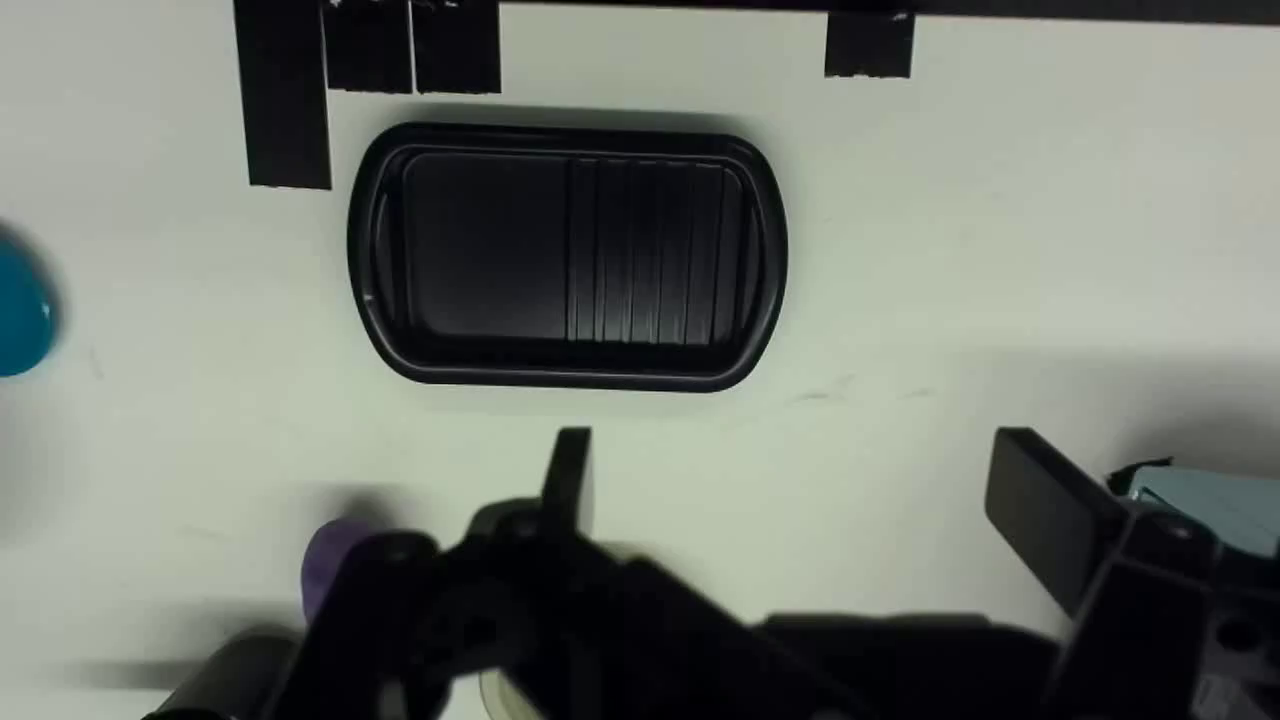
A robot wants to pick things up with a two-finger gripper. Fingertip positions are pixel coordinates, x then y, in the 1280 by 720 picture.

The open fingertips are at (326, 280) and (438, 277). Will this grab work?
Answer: Yes

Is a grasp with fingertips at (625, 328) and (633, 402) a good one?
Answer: Yes

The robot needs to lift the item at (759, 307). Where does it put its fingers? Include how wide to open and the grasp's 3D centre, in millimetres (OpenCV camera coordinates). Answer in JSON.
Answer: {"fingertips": [[569, 334], [570, 393]], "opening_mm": 39, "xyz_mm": [-48, 1, 472]}

